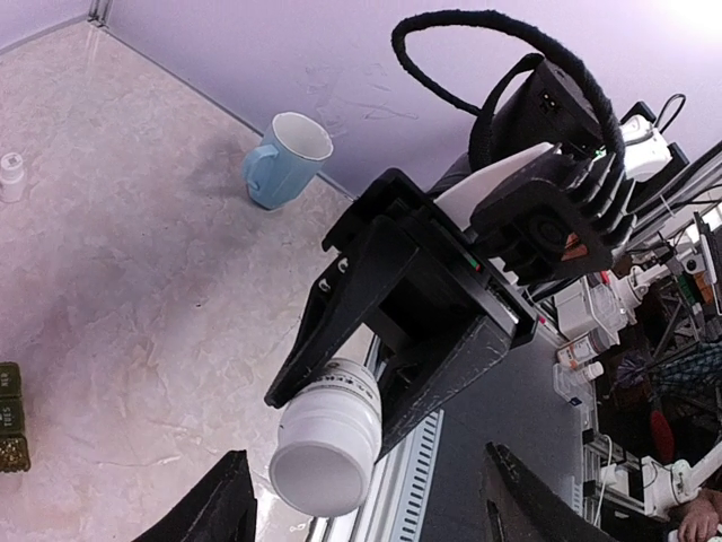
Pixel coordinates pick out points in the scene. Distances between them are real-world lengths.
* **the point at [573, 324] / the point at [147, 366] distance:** 79 centimetres.
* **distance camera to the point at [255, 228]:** 49 centimetres.
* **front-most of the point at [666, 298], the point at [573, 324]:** The point at [573, 324].
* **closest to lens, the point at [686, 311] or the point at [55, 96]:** The point at [55, 96].
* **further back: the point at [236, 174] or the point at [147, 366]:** The point at [236, 174].
